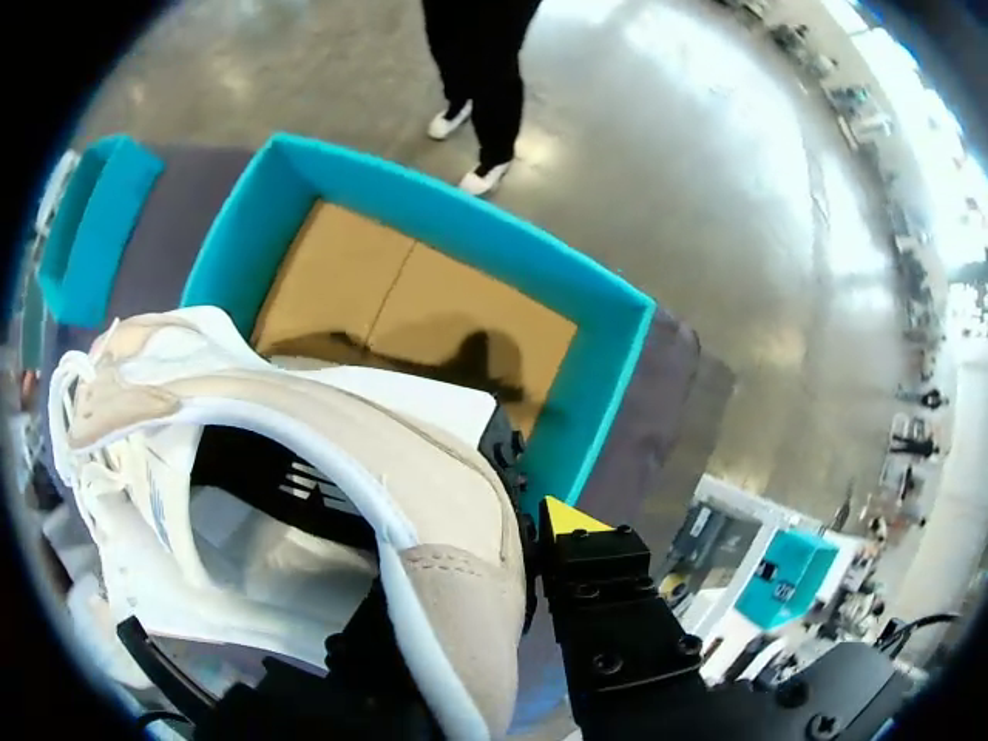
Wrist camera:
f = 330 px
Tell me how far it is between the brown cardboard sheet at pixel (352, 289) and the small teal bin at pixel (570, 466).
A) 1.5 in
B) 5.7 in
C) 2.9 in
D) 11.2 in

D) 11.2 in

